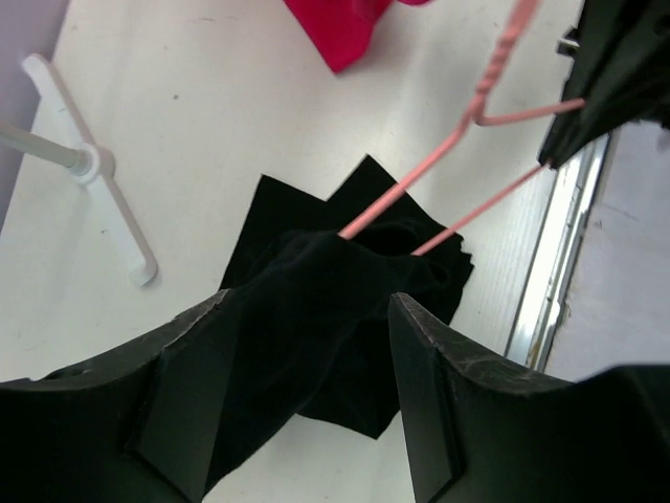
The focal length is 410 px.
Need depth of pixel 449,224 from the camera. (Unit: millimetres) 463 millimetres
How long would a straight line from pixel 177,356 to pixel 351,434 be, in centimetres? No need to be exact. 43 centimetres
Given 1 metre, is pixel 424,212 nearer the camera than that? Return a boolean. true
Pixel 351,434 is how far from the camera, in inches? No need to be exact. 19 inches
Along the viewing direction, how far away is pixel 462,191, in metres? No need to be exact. 0.46 metres
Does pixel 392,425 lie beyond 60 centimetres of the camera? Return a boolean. false
